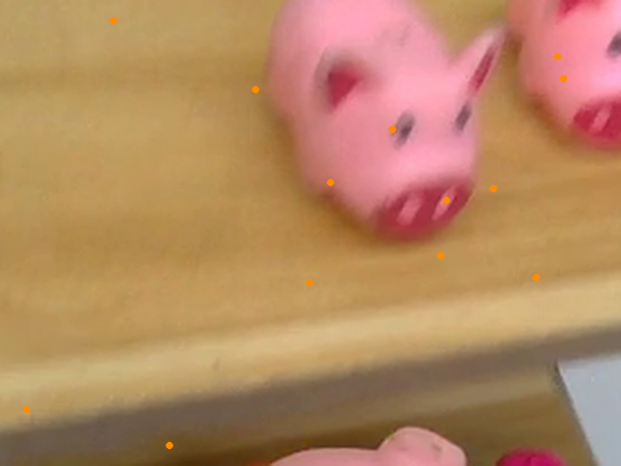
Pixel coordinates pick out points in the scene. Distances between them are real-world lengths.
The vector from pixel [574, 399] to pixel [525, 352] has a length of 43 cm.
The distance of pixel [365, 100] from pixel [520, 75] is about 6 cm.
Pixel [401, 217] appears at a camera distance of 15 cm.
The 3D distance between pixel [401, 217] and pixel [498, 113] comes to 5 cm.
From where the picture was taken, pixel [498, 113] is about 18 cm away.
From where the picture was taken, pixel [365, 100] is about 14 cm away.
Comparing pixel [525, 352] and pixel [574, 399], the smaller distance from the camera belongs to pixel [525, 352].
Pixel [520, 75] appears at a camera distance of 18 cm.
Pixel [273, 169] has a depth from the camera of 16 cm.
